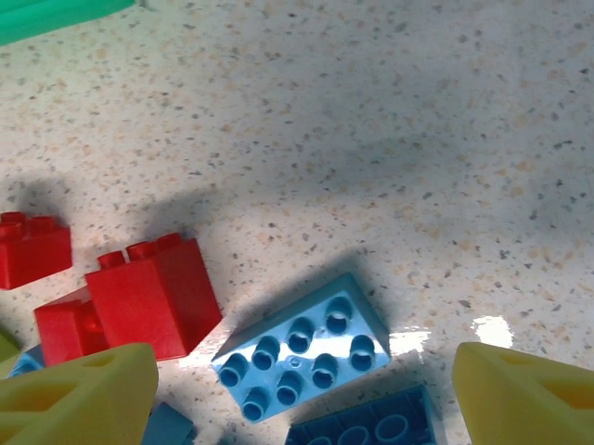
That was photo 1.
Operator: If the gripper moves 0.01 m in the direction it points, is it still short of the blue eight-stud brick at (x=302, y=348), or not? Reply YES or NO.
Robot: YES
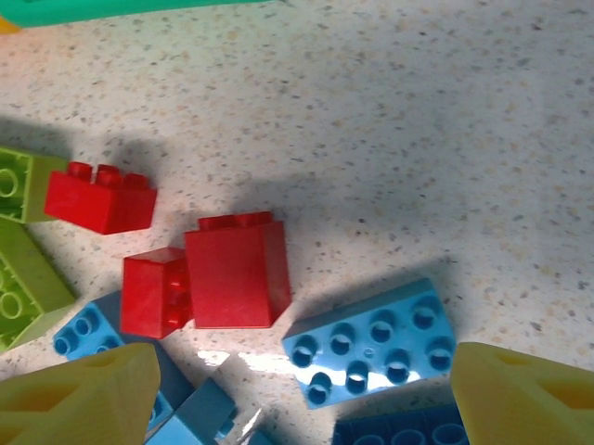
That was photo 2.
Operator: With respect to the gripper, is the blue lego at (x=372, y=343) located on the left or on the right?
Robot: Right
